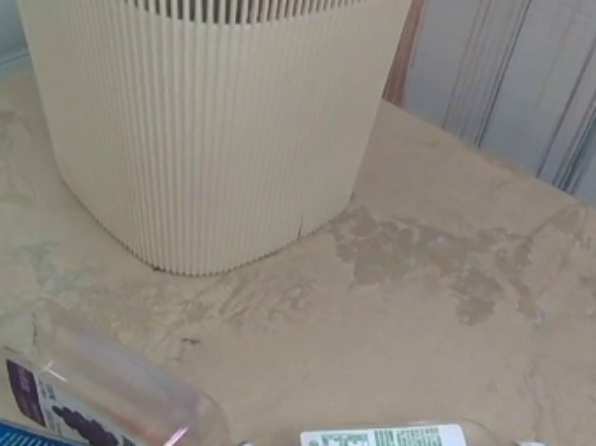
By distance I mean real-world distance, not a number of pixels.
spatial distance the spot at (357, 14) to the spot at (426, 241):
0.22 m
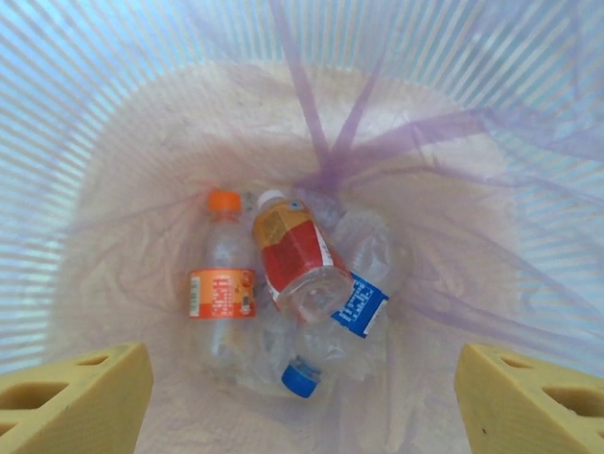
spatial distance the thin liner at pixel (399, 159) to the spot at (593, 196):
0.14 m
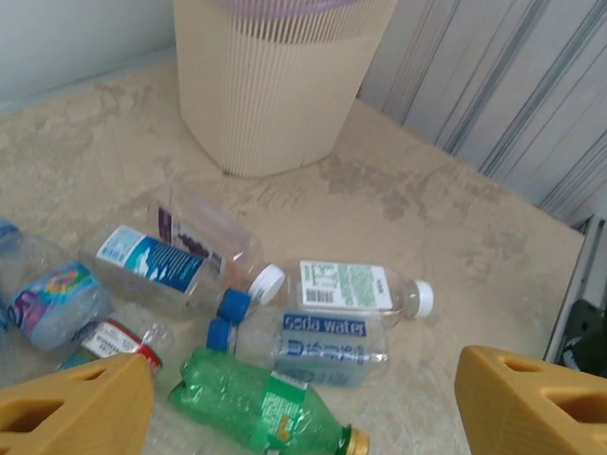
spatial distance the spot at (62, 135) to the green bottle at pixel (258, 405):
0.44 m
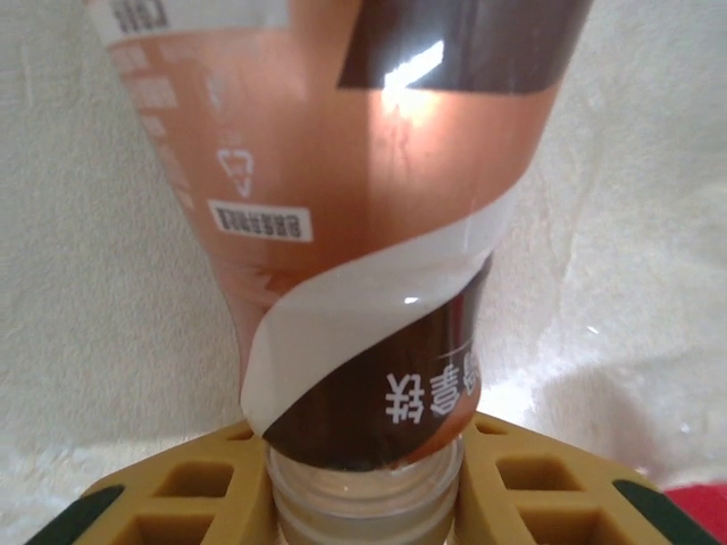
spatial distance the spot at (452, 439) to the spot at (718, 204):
0.09 m
